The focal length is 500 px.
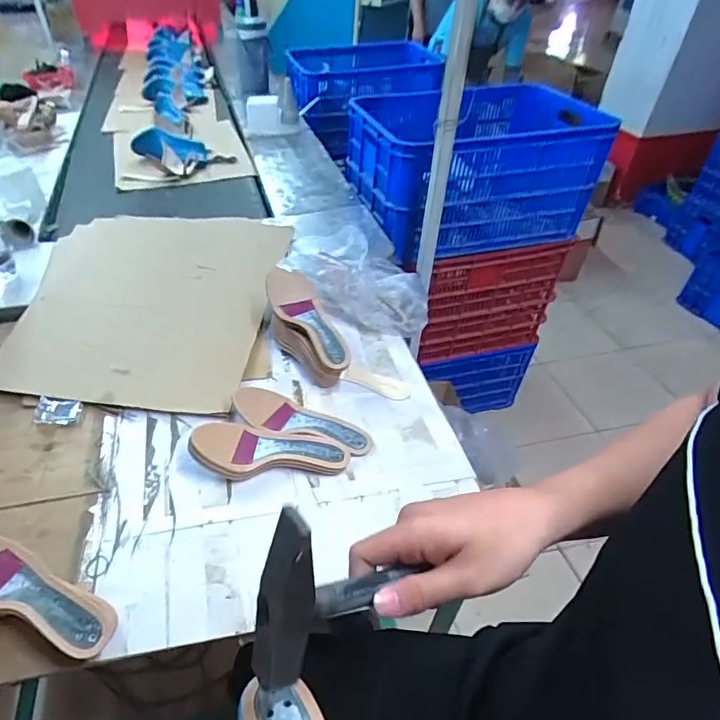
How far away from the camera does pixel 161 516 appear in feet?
2.213

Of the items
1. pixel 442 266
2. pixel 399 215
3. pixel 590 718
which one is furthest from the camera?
pixel 442 266

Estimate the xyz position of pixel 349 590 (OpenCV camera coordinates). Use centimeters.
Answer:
(-0.7, 14.8, 30.3)

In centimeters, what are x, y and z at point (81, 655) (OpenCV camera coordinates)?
(-30.7, 32.7, 48.2)

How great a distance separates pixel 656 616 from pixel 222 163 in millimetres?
1794

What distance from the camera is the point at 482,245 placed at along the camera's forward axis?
1523mm

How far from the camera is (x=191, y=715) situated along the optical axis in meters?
1.107

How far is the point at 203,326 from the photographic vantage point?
0.964 m

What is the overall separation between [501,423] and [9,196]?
1.780m

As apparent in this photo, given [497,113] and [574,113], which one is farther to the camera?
[574,113]

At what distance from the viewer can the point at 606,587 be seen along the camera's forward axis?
34.5 centimetres

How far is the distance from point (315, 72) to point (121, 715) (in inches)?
96.47

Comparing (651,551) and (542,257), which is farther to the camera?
(542,257)

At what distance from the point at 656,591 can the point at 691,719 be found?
7.3 centimetres

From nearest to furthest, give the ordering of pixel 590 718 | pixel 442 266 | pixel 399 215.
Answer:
pixel 590 718 < pixel 399 215 < pixel 442 266

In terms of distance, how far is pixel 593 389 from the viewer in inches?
87.50

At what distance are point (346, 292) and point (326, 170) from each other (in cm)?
86.7

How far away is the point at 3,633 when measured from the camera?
1.703ft

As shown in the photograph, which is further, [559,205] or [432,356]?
[432,356]

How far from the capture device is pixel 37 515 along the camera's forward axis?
65.6cm

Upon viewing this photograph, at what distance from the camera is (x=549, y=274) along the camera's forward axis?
66.81 inches

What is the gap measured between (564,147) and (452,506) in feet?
4.409

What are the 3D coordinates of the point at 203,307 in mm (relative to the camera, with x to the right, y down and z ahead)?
(-304, -98, 948)
